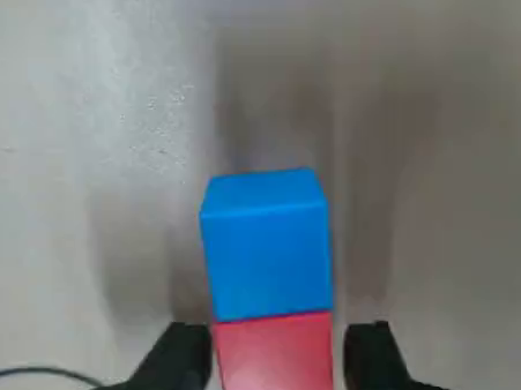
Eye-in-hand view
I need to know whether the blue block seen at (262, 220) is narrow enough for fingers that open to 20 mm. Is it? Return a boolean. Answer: False
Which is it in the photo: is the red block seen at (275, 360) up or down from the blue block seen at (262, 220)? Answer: down
